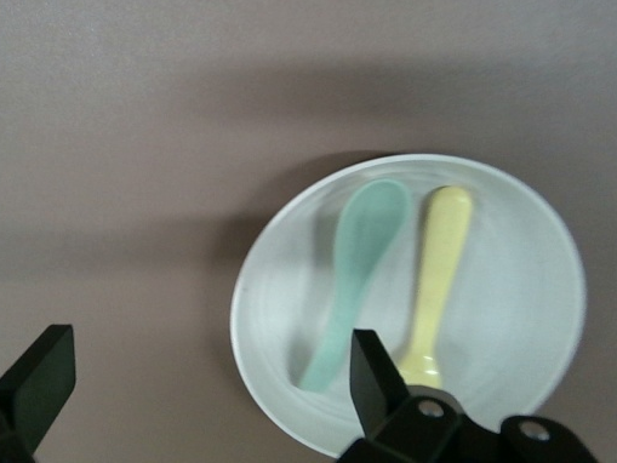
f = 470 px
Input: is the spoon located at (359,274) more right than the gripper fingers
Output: Yep.
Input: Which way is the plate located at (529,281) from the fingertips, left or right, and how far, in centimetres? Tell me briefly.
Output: 18.5 centimetres to the right, approximately.
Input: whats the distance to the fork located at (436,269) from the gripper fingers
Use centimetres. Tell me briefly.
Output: roughly 16.9 centimetres
